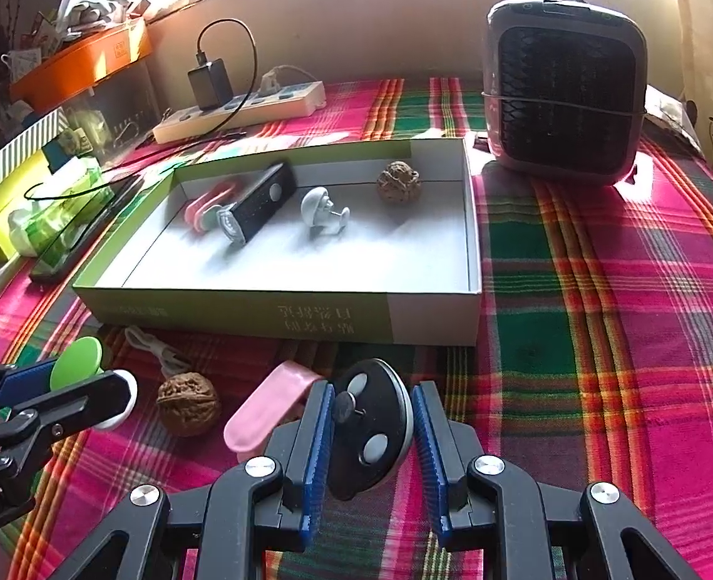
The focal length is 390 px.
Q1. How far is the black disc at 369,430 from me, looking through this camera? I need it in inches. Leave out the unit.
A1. 4.4

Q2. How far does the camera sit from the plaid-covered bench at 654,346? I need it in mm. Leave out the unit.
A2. 148

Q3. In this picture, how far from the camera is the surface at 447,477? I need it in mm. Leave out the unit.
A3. 74

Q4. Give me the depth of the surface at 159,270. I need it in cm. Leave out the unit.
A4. 25.4

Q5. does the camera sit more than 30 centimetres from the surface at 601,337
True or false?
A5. false

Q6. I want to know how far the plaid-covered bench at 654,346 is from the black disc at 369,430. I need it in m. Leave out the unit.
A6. 0.149

